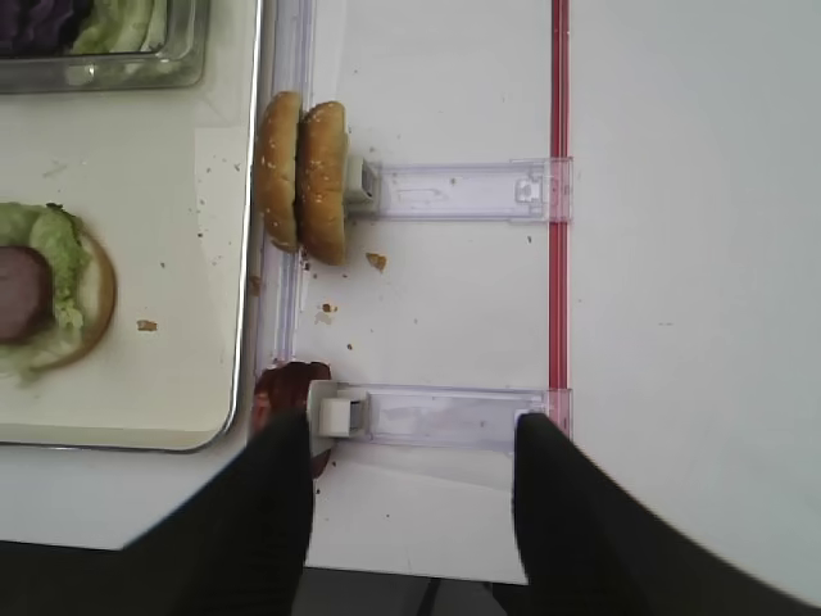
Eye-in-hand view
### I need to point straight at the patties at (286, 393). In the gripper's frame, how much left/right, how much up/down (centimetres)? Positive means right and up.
(-6.5, -9.5)

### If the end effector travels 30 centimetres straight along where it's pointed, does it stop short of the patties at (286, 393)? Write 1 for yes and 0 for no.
0

